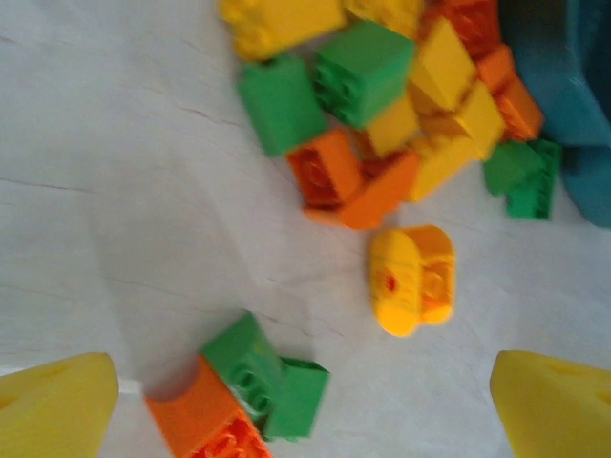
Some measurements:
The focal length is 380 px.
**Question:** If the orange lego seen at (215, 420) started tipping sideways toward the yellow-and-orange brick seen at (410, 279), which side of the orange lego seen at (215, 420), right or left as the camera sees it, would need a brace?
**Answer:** right

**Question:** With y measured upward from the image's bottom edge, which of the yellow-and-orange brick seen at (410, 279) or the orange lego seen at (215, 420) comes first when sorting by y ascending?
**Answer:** the orange lego

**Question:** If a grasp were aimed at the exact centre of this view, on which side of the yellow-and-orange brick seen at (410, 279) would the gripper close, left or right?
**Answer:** left

